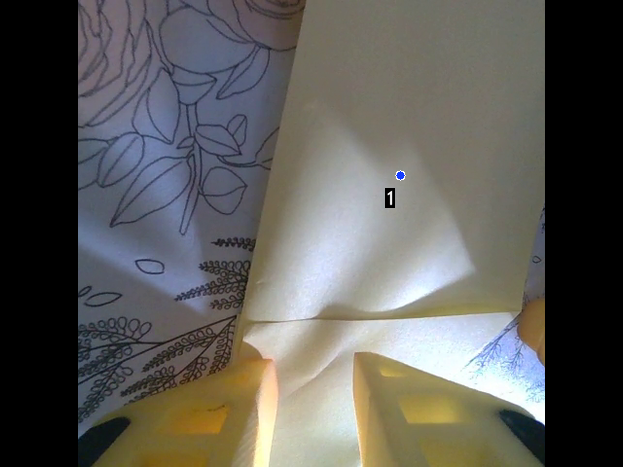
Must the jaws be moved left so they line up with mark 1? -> No.
